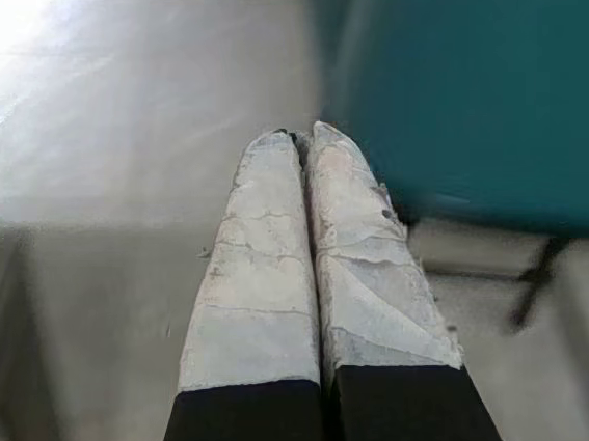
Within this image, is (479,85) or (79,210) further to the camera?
(79,210)

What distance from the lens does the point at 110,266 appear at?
3.752ft

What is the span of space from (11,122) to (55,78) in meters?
0.20

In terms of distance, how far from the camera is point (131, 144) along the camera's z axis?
55.02 inches

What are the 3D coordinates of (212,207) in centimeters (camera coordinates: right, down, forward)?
(-16.2, -2.7, 128.6)

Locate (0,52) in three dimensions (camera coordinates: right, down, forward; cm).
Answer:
(-74.5, -42.6, 161.7)

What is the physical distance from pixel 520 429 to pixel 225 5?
4.620ft

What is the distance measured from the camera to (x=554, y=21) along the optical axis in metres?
0.37

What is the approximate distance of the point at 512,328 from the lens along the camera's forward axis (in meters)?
1.14

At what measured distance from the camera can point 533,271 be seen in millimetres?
1027

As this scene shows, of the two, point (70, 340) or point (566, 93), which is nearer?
point (566, 93)

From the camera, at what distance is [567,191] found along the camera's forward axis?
46.9 cm

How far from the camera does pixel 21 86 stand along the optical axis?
151.8 centimetres

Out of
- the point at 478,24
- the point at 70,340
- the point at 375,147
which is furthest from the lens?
the point at 70,340

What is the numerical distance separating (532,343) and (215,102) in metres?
0.85

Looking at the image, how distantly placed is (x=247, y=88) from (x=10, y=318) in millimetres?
1299

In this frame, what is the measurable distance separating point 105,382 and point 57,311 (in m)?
0.16

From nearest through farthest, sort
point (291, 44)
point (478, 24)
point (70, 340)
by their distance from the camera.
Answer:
point (478, 24), point (70, 340), point (291, 44)

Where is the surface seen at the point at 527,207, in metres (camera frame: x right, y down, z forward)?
(0.161, -0.010, 0.484)

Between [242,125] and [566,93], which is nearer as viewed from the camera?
[566,93]

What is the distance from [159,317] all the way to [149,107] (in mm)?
611

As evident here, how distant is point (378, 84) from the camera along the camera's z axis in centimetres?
44.6

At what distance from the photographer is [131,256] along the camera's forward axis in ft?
3.83
